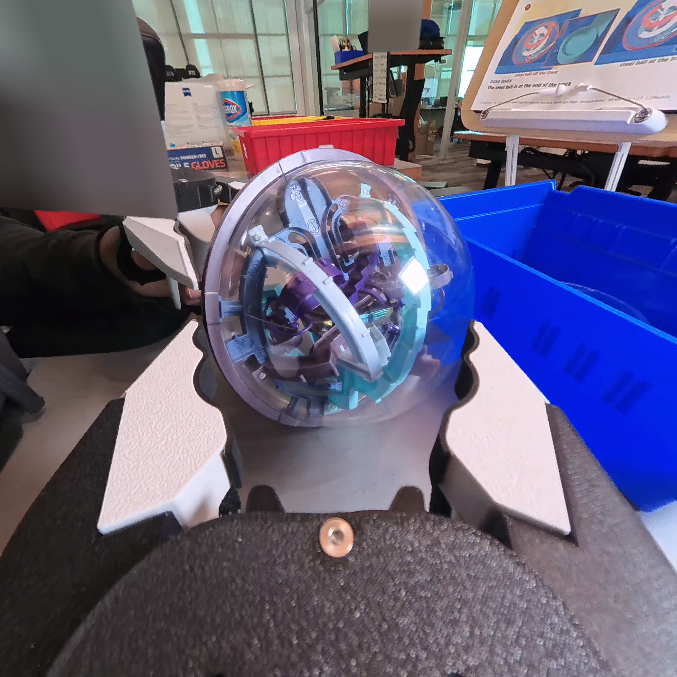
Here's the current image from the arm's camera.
depth to the surface at [195, 351]: 102 mm
closest to lens, the surface at [501, 26] or the surface at [288, 351]: the surface at [288, 351]
the surface at [110, 433] range from camera: 72 mm
dist the surface at [537, 245] to the surface at [288, 351]: 387 mm
depth gap the surface at [633, 163] vs the surface at [537, 245]: 889 mm
distance from camera to the surface at [165, 43]: 4945 mm
